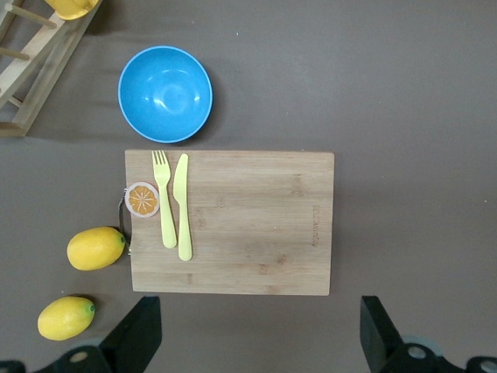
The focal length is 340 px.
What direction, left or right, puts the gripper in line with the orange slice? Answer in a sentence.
Compared with the jaws, the orange slice is off to the left.
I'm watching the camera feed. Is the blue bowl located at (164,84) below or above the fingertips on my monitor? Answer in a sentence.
In the frame, the blue bowl located at (164,84) is above the fingertips.
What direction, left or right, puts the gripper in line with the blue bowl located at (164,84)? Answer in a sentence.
Compared with the jaws, the blue bowl is off to the left.
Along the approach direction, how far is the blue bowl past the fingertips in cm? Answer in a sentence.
To be level with the blue bowl, the gripper must still advance 36.6 cm.
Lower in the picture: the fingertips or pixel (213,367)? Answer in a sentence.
Pixel (213,367) is lower in the picture.
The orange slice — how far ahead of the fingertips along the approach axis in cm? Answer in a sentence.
Counting only the direction the gripper points, the orange slice is ahead of the jaw tips by 37.3 cm.
